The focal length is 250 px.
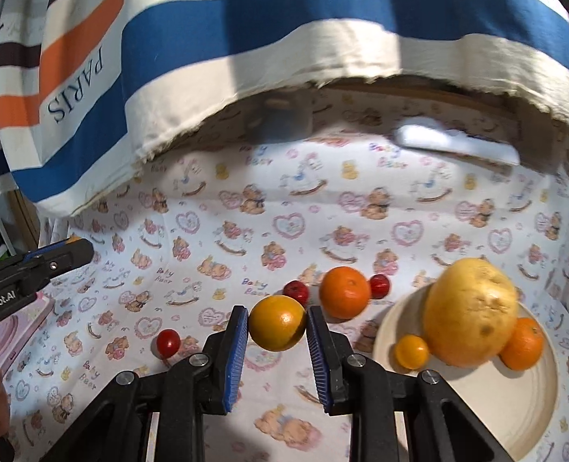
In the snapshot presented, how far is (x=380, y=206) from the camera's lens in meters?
0.240

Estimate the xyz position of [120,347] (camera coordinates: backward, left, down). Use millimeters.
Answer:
(-197, 171, 118)

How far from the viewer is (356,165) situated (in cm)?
22.4

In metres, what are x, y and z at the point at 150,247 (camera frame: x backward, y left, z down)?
(-0.329, 0.198, 0.022)

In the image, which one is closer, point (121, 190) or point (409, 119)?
point (409, 119)

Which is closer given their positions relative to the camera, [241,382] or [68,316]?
[241,382]

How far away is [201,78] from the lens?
155 mm

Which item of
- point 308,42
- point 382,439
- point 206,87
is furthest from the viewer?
point 206,87

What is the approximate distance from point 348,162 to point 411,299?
0.458 ft

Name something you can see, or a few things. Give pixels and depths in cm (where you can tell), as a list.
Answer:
- red tomato (168, 342): 18.9 cm
- big yellow pomelo (472, 311): 12.6 cm
- small yellow fruit (411, 352): 15.3 cm
- cream plate (480, 401)
- small orange (523, 344)
- yellow-orange citrus (277, 329): 10.7 cm

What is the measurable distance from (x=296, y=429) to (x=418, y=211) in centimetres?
23.0

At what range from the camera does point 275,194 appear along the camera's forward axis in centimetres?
25.7

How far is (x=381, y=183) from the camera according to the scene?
22.6 cm

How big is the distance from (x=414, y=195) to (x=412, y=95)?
0.181 meters

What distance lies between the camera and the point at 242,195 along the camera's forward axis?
26.6 cm

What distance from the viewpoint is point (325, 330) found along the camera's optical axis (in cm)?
9.4

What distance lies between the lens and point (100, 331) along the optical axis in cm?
21.4

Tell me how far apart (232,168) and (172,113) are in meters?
0.107
